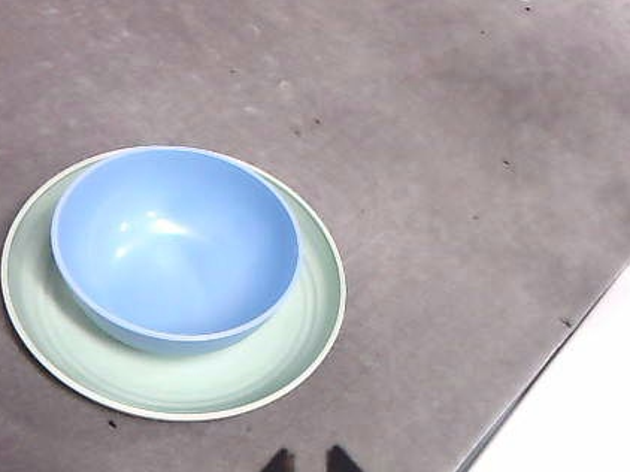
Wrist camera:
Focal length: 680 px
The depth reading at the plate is 41.7 centimetres.
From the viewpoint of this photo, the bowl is 44.2 centimetres away.
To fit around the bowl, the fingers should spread 14.0 centimetres.
